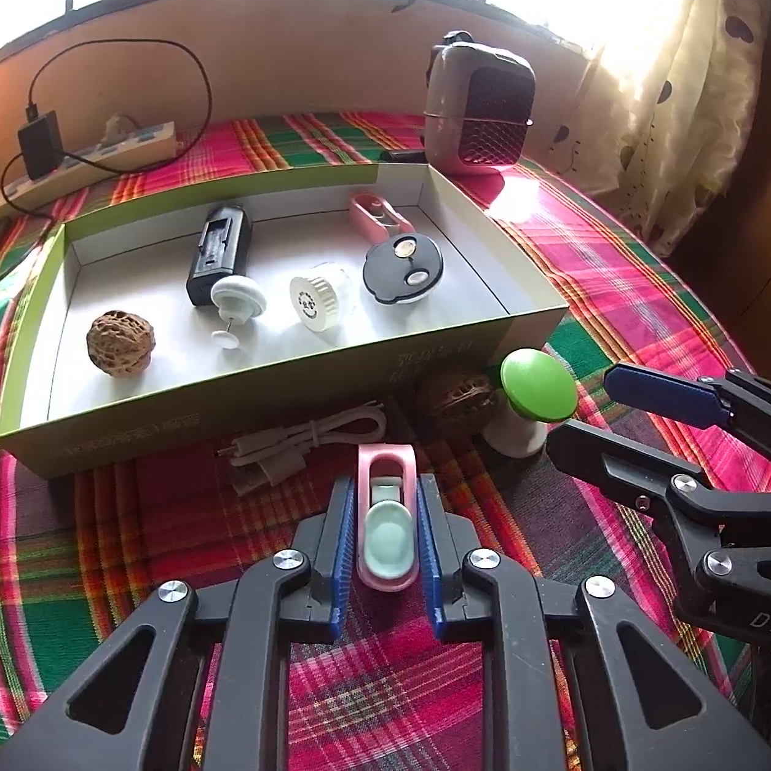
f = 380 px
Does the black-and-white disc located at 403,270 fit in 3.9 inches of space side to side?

yes

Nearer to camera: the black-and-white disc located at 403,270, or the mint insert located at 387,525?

mint insert

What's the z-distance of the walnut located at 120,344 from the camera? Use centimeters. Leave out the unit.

12.0

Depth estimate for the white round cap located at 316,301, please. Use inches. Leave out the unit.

6.0

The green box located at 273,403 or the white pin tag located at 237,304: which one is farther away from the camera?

white pin tag

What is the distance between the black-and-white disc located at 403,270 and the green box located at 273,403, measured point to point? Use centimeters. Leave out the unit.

9.4

